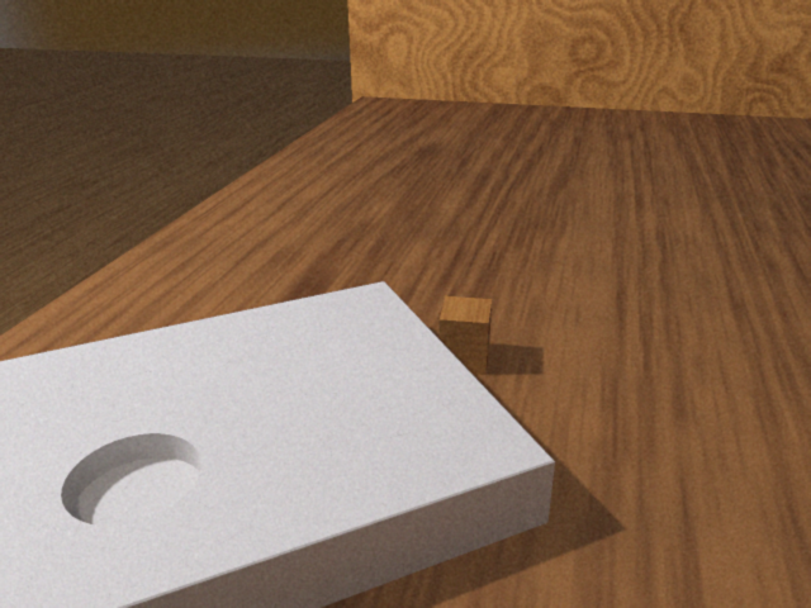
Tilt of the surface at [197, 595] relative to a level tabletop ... 90°
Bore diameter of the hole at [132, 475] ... 0.041 m
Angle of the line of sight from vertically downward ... 61°
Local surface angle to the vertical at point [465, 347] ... 0°
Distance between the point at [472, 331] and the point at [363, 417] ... 0.078 m
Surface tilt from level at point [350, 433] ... 0°
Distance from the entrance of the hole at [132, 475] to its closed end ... 0.011 m
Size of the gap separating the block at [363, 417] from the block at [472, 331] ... 0.007 m
